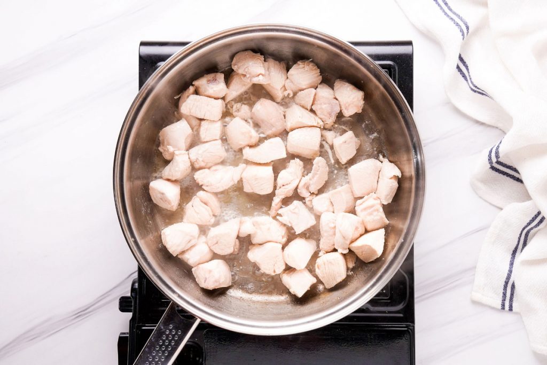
The z-distance from the camera to the diced chicken piece at (287, 184) is 0.572 metres.
The diced chicken piece at (287, 184) has a width of 0.018 metres.
Lengthwise, the diced chicken piece at (287, 184) comes in at around 0.055 metres.
